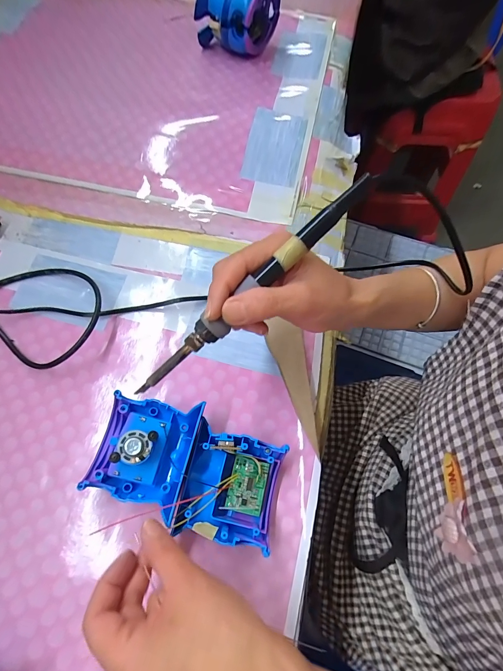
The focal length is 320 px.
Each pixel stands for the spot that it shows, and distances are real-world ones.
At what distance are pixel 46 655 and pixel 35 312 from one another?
0.30 metres

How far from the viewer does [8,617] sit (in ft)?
0.77

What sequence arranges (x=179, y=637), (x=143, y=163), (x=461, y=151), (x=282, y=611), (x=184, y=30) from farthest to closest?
(x=461, y=151) → (x=184, y=30) → (x=143, y=163) → (x=282, y=611) → (x=179, y=637)

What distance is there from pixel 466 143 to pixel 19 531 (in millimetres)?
1311

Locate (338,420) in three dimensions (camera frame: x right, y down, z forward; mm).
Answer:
(125, 125, 457)

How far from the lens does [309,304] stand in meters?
0.21

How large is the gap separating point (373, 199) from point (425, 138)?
193 mm

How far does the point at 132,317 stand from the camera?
1.122ft

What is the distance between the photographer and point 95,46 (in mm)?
484

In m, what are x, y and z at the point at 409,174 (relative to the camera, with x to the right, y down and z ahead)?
(0.570, -0.573, 1.214)

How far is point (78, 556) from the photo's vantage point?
0.25m

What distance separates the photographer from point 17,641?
22.9cm

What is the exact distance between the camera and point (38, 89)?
44.7 cm

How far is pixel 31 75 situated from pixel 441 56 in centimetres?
84.3

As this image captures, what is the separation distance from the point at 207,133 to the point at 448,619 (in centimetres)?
54.3

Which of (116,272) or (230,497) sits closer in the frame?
(230,497)

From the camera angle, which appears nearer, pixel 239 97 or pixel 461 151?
pixel 239 97

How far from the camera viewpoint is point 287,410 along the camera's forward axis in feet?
1.00

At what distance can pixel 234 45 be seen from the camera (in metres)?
0.47

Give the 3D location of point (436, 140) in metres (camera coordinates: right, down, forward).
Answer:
(0.519, -0.542, 0.955)

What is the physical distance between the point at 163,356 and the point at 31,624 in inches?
9.44

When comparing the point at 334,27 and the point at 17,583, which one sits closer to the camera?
the point at 17,583

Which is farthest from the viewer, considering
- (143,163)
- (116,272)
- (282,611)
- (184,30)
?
(184,30)
